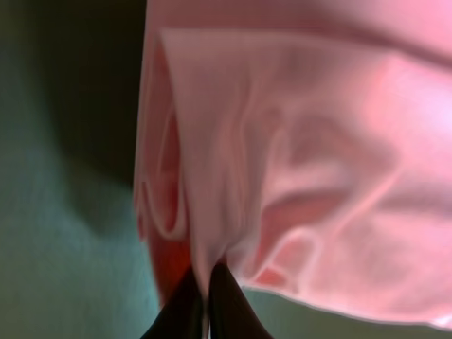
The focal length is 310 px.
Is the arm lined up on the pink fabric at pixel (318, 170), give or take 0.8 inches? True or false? false
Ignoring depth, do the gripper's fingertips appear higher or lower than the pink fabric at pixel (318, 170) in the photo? lower
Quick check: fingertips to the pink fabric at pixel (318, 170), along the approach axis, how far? 1 inch
